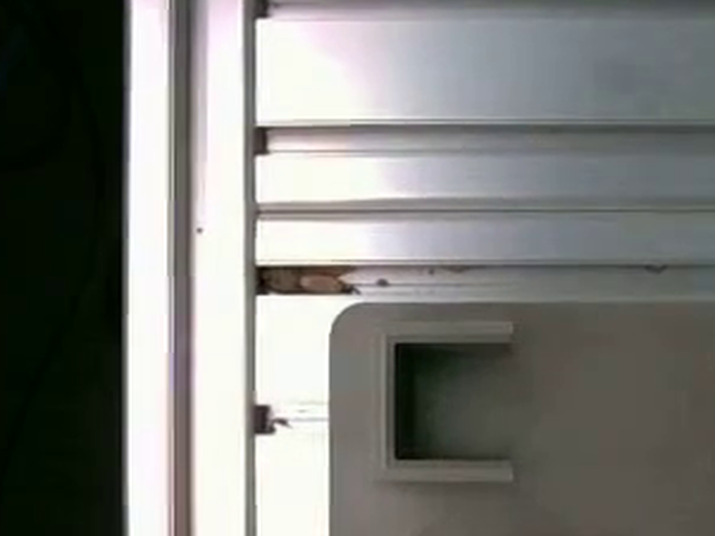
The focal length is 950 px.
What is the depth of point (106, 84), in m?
1.10
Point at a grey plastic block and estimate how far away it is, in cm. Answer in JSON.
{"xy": [434, 439], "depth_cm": 26.2}
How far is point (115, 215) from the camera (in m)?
1.10
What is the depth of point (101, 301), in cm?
109.5
